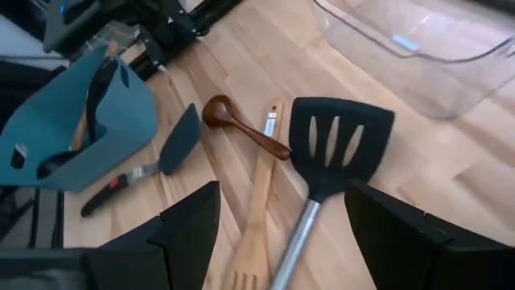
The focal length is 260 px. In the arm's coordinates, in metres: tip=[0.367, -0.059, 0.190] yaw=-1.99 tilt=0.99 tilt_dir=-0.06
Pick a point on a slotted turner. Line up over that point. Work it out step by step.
Slotted turner: pixel (326, 178)
Spot straight below the gripper: (365, 254)
Gap right in the picture ≈ -0.026 m
Gap up in the picture ≈ 0.083 m
Picture right, in the arm's axes = (cos(yaw), sin(yaw)) = (cos(-1.99), sin(-1.99)) = (-0.407, -0.913)
Picture up, in the arm's axes = (-sin(yaw), cos(yaw)) = (0.913, -0.407)
Move = gap right · picture right + gap up · picture up = -0.026 · (-0.407, -0.913) + 0.083 · (0.913, -0.407) = (0.086, -0.010) m
Goal = tip + move = (0.367, -0.059) + (0.086, -0.010) = (0.453, -0.069) m
Distance to move = √(0.086² + (-0.010)²) = 0.087 m
Lined up before the move (within 0.02 m)? 0.087 ≥ 0.02, so no
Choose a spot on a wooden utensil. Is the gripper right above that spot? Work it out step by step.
Wooden utensil: pixel (220, 112)
Spot straight below the gripper: (365, 254)
Gap right in the picture ≈ -0.175 m
Gap up in the picture ≈ 0.219 m
Picture right, in the arm's axes = (cos(yaw), sin(yaw)) = (cos(-1.99), sin(-1.99)) = (-0.407, -0.913)
Picture up, in the arm's axes = (-sin(yaw), cos(yaw)) = (0.913, -0.407)
Move = gap right · picture right + gap up · picture up = -0.175 · (-0.407, -0.913) + 0.219 · (0.913, -0.407) = (0.271, 0.071) m
Goal = tip + move = (0.367, -0.059) + (0.271, 0.071) = (0.638, 0.012) m
Distance to move = √(0.271² + 0.071²) = 0.280 m
Lined up (within 0.02 m)? 0.280 ≥ 0.02, so no
